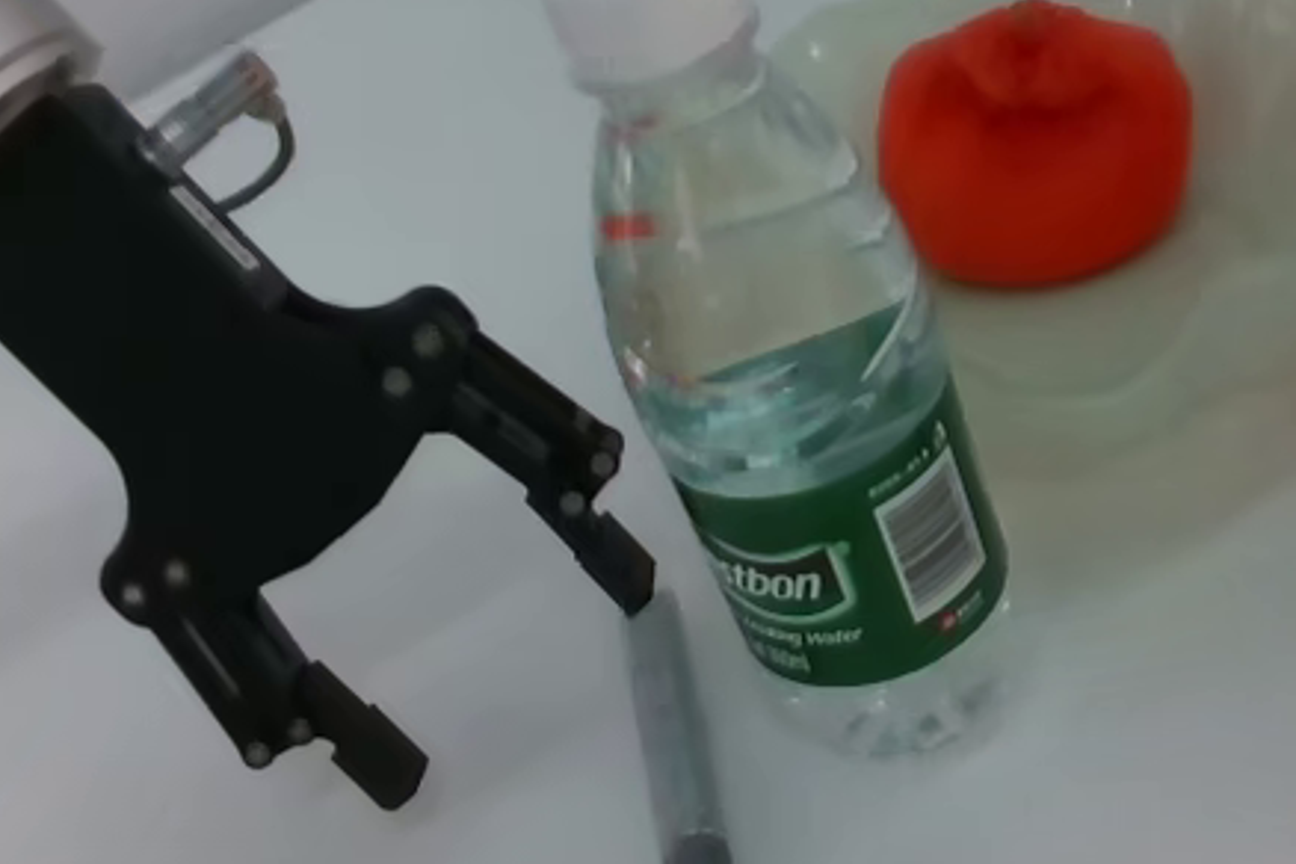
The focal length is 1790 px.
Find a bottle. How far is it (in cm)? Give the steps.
Location: (785, 368)
Opposite edges: (630, 390), (919, 275)
Size in the image = sqrt((919 - 630)^2 + (390 - 275)^2) = 311 px
True size: about 5.5 cm
Distance = focal length * true size / size in the image = 1790 * 5.5 / 311 = 31.7 cm
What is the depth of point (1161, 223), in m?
0.46
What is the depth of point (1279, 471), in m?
0.40
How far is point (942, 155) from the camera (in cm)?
45.0
